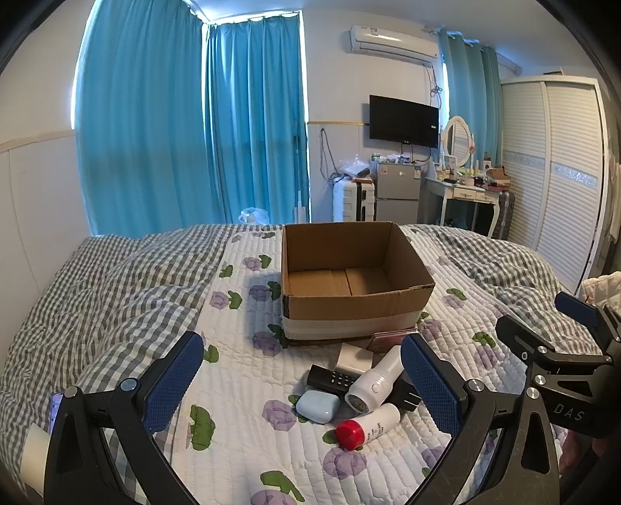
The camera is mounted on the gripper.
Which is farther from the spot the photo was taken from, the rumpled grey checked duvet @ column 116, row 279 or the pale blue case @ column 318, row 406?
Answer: The rumpled grey checked duvet is further.
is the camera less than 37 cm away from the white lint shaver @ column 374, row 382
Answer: Yes.
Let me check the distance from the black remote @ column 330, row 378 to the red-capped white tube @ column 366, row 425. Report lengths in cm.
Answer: It comes to 8.6 cm.
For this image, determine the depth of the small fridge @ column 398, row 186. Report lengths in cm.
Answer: Roughly 176.3 cm.
